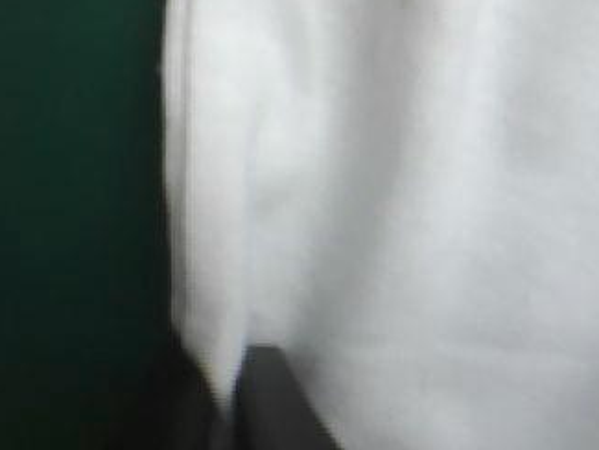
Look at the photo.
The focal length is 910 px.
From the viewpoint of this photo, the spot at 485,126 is 0.11 metres away.
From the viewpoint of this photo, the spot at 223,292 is 0.11 metres away.
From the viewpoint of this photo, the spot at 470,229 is 0.12 metres away.
